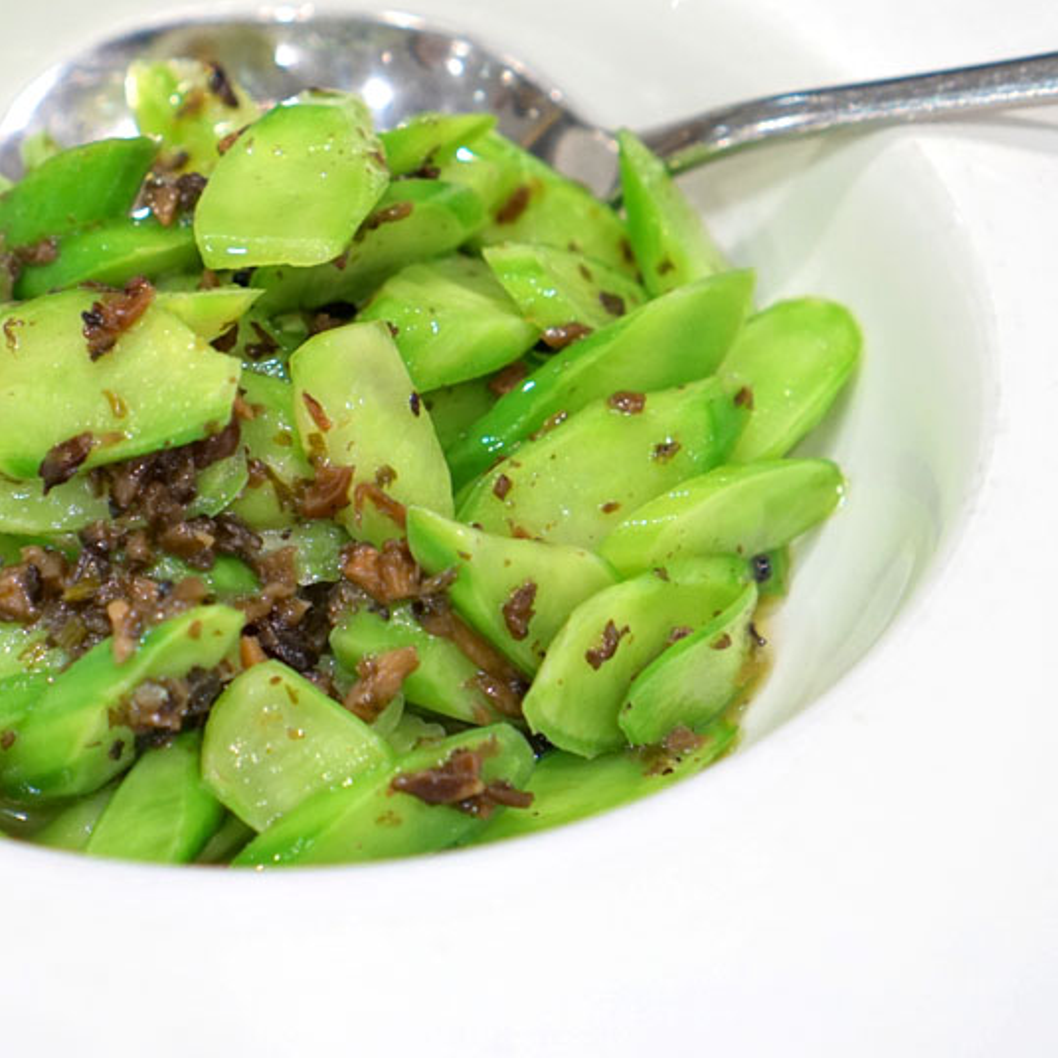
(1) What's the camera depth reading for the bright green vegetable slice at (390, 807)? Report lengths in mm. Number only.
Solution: 296
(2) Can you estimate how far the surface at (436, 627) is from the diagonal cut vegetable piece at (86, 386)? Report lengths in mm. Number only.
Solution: 53
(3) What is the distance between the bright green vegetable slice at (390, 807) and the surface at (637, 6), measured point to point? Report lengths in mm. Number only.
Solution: 153
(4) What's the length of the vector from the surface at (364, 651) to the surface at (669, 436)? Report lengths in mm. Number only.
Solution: 51
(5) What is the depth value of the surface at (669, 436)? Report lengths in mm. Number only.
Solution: 345
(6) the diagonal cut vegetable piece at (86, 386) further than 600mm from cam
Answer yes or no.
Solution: no
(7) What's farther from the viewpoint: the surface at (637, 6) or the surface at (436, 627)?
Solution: surface at (637, 6)
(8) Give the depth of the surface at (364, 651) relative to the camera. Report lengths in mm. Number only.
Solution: 325
